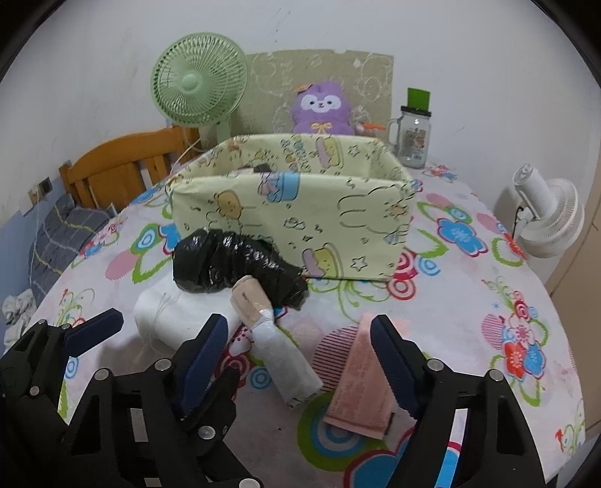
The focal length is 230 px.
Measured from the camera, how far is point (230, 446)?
4.11 inches

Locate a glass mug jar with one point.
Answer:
[413, 138]

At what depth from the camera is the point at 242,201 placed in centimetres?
15.9

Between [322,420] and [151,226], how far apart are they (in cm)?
33.6

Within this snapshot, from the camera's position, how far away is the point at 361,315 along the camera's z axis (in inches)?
7.01

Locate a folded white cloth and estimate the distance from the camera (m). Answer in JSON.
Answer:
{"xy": [176, 319], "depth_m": 0.149}

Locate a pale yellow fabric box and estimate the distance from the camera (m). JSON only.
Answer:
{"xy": [300, 210], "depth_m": 0.162}

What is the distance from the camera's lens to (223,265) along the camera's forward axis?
168 millimetres

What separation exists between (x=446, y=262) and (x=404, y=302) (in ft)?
0.280

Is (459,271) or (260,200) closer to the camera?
(260,200)

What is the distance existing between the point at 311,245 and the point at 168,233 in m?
0.215

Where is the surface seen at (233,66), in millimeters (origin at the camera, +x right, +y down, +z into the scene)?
(-122, -361, 313)

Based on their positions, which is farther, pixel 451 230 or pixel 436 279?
pixel 451 230

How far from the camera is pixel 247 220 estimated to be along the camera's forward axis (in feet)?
0.565

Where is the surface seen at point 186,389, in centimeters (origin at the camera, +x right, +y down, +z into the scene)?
(-4.0, 4.7, 6.7)

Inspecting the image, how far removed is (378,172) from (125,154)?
34.75 inches

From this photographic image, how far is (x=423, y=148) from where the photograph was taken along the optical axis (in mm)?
414

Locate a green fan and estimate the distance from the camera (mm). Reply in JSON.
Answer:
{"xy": [198, 82], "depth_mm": 314}

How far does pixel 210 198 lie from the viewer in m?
0.159

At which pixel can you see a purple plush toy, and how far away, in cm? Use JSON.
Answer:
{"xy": [322, 109], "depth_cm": 43.8}

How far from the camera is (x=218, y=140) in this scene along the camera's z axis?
0.497 metres

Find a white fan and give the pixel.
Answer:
[544,214]

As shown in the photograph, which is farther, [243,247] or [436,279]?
[436,279]
